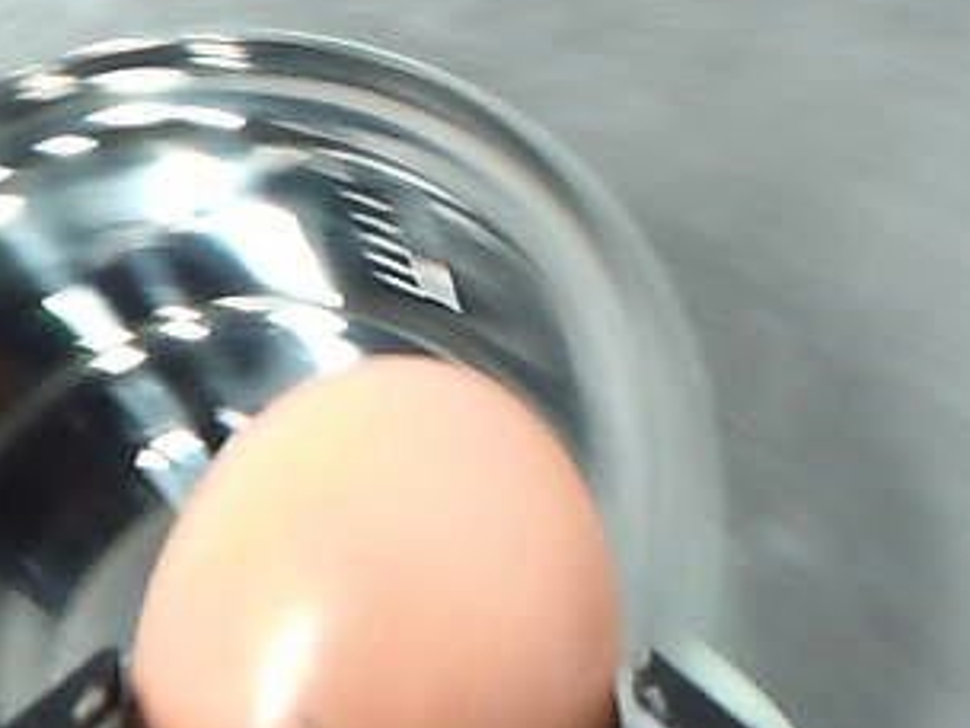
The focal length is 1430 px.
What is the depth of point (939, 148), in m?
0.435
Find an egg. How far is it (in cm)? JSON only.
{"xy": [371, 684], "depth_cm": 10.6}
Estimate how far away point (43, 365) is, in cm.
38.6
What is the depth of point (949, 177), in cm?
43.0
